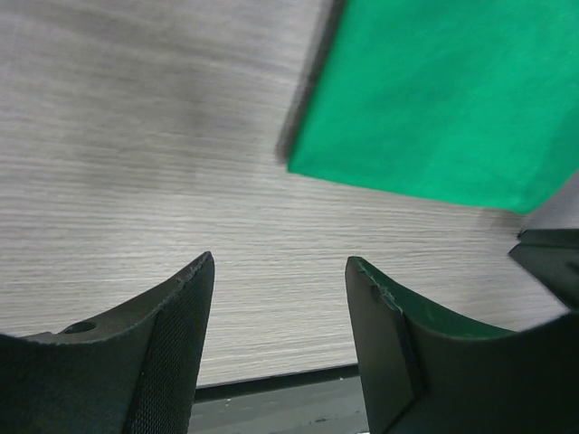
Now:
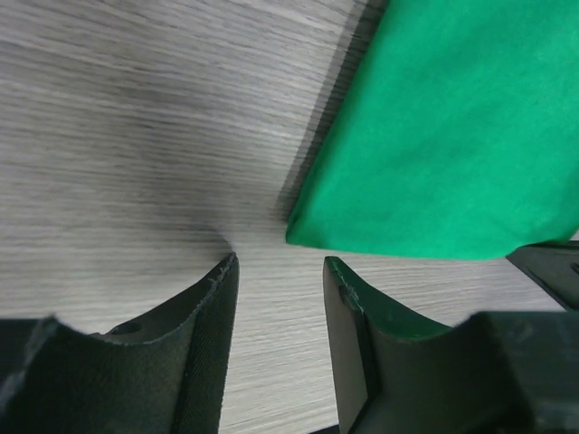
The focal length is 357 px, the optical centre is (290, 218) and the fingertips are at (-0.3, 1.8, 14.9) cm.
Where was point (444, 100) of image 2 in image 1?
[415, 49]
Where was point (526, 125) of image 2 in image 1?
[505, 73]
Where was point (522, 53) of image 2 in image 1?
[483, 3]
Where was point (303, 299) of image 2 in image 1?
[309, 231]
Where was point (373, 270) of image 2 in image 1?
[370, 210]
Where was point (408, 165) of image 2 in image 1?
[389, 109]
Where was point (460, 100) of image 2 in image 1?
[431, 51]
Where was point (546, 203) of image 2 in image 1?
[538, 153]
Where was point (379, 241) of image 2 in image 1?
[368, 175]
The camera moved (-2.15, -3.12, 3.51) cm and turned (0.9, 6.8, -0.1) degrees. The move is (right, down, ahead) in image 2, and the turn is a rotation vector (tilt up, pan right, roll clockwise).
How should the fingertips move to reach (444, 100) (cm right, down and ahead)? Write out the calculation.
In image 1: (415, 49)
Lens distortion: small
With the camera's turn undone = (415, 49) rotated by (-0.9, -6.8, 0.1) degrees = (369, 61)
Parallax in x = 369 - 444 = -75 px
Pixels from centre = 369 - 290 = 79 px
Depth = (focal length × move right - pixels from centre × move ahead) / parallax = (357 × (-2.15) - 79 × 3.51) / (-75) = (-767.55 - 277.29) / (-75) = -1044.84 / (-75) = 13.9 cm
Right of the camera = (x - centre x) × depth / focal length = (444 - 290) × 13.9 / 357 = 6.0 cm
Down from the camera = (y - centre y) × depth / focal length = (100 - 218) × 13.9 / 357 = -4.6 cm
From the fingertips = (right, down, depth) - fingertips = (6.0, -4.6, 13.9) - (-0.3, 1.8, 14.9) = (6.3, -6.4, -1.0) cm
Between the fingers? no
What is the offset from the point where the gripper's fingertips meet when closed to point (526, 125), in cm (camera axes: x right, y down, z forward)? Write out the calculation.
In image 1: (505, 73)
Lens distortion: small
With the camera's turn undone = (505, 73) rotated by (-0.9, -6.8, 0.1) degrees = (450, 88)
Parallax in x = 450 - 526 = -76 px
Pixels from centre = 450 - 290 = 160 px
Depth = (focal length × move right - pixels from centre × move ahead) / parallax = (357 × (-2.15) - 160 × 3.51) / (-76) = (-767.55 - 561.6) / (-76) = -1329.15 / (-76) = 17.5 cm
Right of the camera ≈ 11.8 cm
Down from the camera ≈ -4.7 cm
From the fingertips = (right, down, depth) - fingertips = (11.8, -4.7, 17.5) - (-0.3, 1.8, 14.9) = (12.1, -6.5, 2.6) cm
Between the fingers? no
